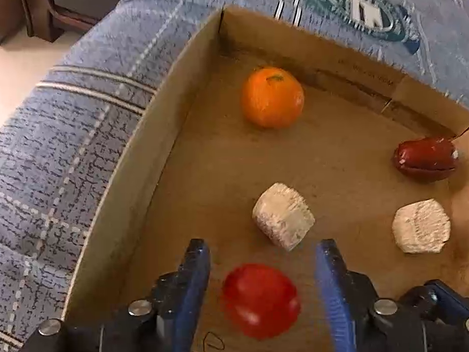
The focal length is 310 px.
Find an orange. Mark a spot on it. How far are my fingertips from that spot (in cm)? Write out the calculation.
Where the fingertips would meet: at (262, 247), depth ~ 13.1 cm
Orange: at (273, 96), depth ~ 15.9 cm
Ahead = object depth - fingertip depth = 15.9 - 13.1 = 2.8 cm
Right of the fingertips ~ 0.5 cm
Down from the fingertips ~ -7.0 cm
Distance = sqrt(ahead**2 + right**2 + down**2) = sqrt(2.8**2 + 0.5**2 + (-7.0)**2) = 7.6 cm
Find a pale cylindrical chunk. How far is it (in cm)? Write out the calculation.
Pixel: (282, 215)
Edges: (261, 193), (304, 236)
Apparent span = sqrt((304 - 261)**2 + (236 - 193)**2) = 61 px
Actual span ~ 2.6 cm
Depth = focal length * actual span / apparent span = 310 * 2.6 / 61 = 13.2 cm
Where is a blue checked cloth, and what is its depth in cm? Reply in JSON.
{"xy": [9, 179], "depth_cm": 11.6}
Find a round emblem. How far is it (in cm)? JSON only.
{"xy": [361, 8], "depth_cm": 29.5}
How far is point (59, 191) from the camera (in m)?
0.12
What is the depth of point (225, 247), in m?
0.14
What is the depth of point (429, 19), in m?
0.35
